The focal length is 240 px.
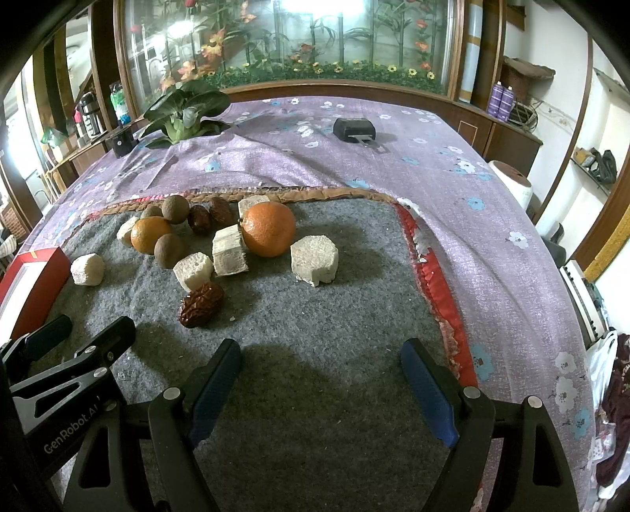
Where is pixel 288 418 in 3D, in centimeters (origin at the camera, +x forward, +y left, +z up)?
(9.8, 1.3, -6.3)

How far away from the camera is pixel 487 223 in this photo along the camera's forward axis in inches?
7.30

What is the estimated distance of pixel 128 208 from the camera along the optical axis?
0.19 metres

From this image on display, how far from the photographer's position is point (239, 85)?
0.91m

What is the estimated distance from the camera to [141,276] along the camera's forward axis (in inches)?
5.82

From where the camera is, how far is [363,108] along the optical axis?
1.353 feet

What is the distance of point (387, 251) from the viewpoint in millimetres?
155

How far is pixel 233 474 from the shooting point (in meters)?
0.08

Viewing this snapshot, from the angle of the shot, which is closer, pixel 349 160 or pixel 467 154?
pixel 349 160

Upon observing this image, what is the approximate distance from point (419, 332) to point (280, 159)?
0.20 meters

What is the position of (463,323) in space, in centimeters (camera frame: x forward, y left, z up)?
(12.4, -8.7, -2.6)

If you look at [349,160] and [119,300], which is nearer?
[119,300]

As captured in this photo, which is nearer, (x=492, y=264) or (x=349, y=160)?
(x=492, y=264)

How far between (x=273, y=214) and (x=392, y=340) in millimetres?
96

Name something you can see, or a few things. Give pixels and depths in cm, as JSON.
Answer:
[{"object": "purple flowered cloth", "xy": [394, 166], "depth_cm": 24.6}]

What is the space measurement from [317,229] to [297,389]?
10.8 centimetres

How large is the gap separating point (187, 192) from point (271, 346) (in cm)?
17.2

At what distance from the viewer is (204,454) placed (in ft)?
0.28
